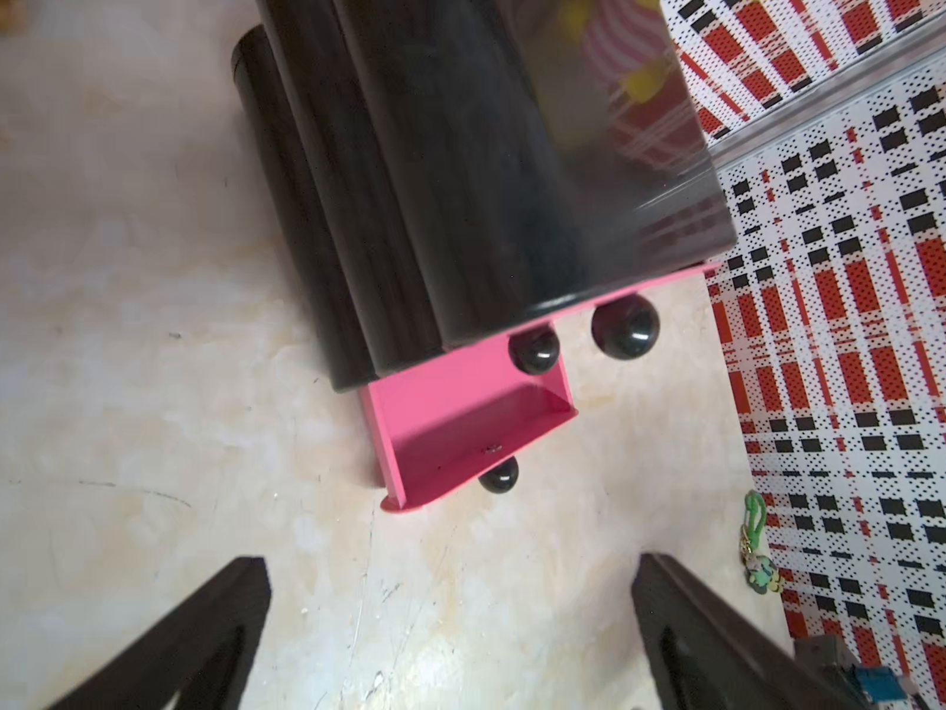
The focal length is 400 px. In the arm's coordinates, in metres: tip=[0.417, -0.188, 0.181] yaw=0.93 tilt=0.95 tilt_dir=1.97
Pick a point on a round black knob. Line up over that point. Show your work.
Round black knob: pixel (627, 321)
Going straight down, the gripper lands at: (279, 524)
Error right in the picture ~ 0.103 m
Error up in the picture ~ 0.086 m
Picture right, in the arm's axes = (cos(yaw), sin(yaw)) = (cos(0.93), sin(0.93)) = (0.598, 0.802)
Picture up, in the arm's axes = (-sin(yaw), cos(yaw)) = (-0.802, 0.598)
Move = error right * picture right + error up * picture up = 0.103 * (0.598, 0.802) + 0.086 * (-0.802, 0.598) = (-0.007, 0.134) m
New position = tip + move = (0.417, -0.188) + (-0.007, 0.134) = (0.410, -0.054) m
Distance to move = sqrt((-0.007)**2 + 0.134**2) = 0.134 m
Lined up before the move (within 0.02 m)? 0.134 >= 0.02, so no
